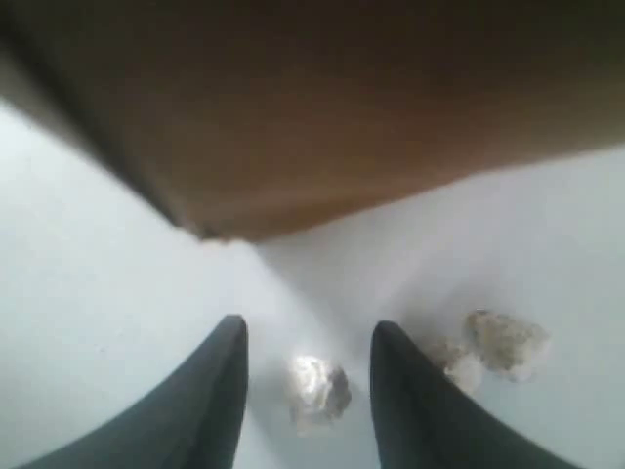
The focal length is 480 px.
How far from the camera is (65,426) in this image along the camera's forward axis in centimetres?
11.8

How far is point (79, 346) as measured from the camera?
11.9cm

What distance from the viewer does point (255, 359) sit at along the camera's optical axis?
124mm

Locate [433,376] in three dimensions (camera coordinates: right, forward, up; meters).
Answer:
(0.022, 0.087, -0.029)

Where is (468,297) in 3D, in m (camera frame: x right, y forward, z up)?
(0.043, 0.132, -0.023)

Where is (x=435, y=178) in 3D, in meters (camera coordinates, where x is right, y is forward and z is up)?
(0.034, 0.133, 0.010)

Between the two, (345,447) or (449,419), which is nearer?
(449,419)

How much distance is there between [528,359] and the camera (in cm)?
13.0

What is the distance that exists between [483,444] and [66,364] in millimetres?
98

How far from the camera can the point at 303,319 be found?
126 mm

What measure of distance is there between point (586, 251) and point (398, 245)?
2.15 inches

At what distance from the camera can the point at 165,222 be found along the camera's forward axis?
0.406 ft

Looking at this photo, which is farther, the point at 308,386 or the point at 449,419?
the point at 308,386

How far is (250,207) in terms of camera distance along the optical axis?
13.0cm

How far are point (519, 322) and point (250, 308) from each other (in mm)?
72

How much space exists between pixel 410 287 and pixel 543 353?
0.041 meters

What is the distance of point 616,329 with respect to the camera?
13.7 centimetres

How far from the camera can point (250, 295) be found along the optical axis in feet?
0.410

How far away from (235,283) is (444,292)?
0.185 feet
